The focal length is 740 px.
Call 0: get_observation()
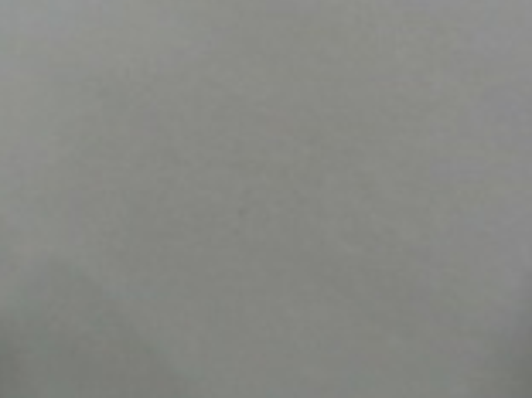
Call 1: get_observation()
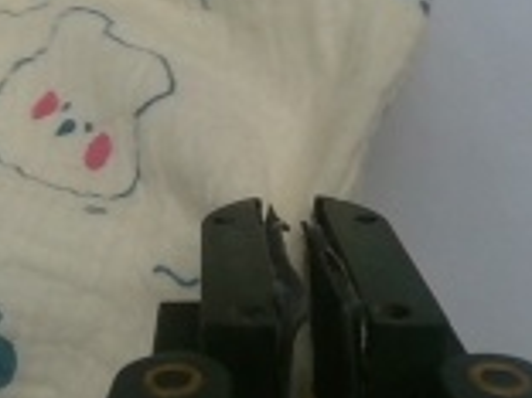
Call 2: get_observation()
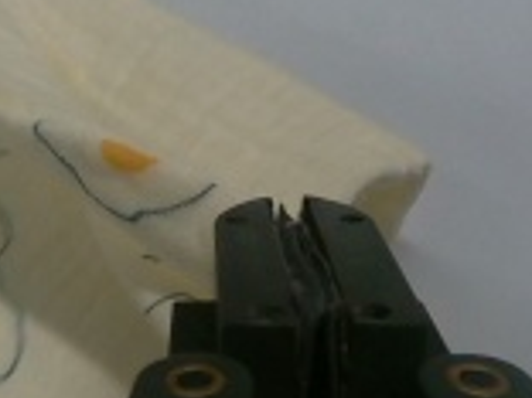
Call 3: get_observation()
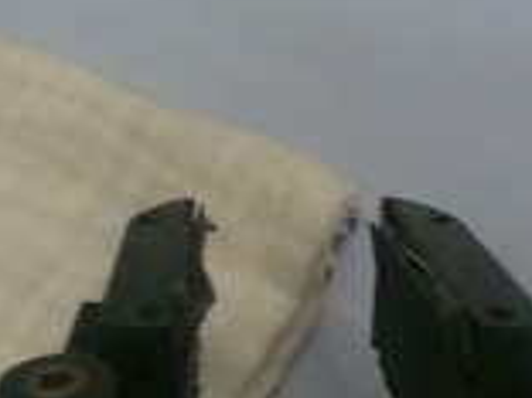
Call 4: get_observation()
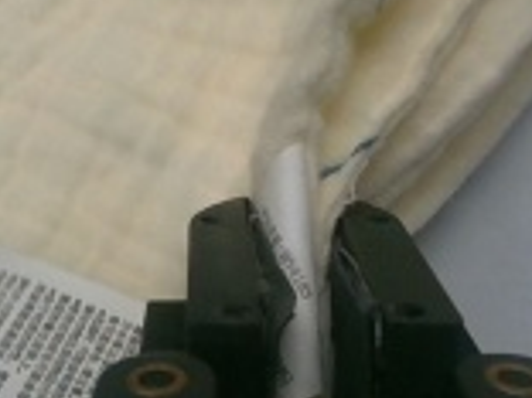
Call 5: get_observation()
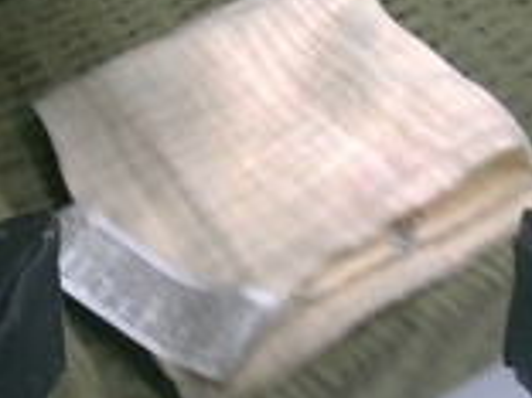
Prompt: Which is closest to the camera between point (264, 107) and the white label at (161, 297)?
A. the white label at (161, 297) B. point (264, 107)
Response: A.

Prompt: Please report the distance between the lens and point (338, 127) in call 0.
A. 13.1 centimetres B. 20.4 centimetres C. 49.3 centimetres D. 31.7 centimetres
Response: A.

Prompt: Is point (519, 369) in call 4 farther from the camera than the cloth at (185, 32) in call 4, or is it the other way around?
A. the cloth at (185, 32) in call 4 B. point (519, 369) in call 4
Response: A.

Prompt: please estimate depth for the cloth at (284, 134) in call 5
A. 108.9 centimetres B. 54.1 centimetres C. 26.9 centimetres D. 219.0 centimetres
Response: C.

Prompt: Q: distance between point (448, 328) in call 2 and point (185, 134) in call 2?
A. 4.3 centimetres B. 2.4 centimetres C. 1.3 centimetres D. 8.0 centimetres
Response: D.

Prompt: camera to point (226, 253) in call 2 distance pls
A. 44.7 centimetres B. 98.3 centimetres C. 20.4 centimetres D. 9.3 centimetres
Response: D.

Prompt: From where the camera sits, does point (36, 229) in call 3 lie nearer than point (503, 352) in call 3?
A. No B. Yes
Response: A.

